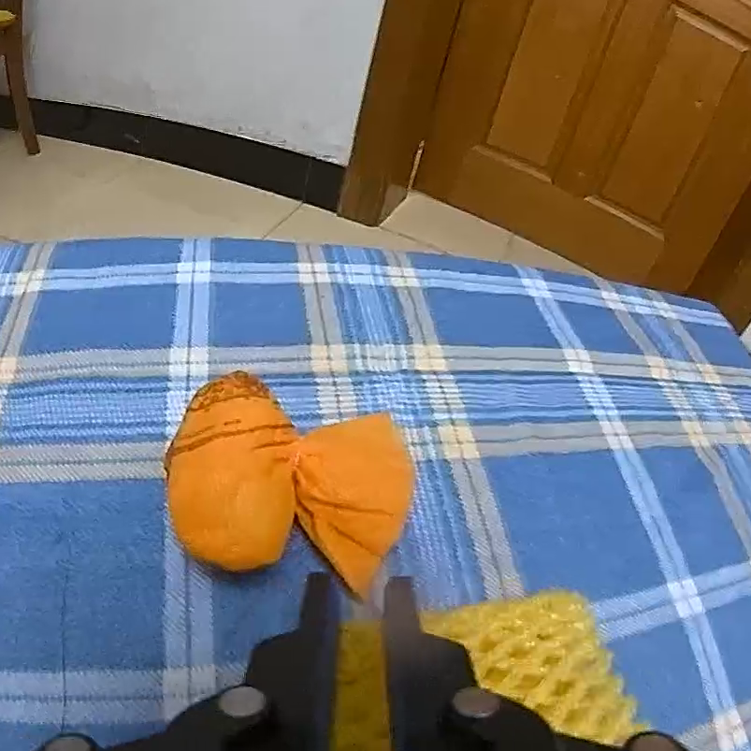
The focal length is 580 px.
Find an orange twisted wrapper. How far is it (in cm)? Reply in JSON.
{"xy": [241, 473], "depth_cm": 13.0}
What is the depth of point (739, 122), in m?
0.939
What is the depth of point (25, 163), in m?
1.264
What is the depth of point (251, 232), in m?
1.206
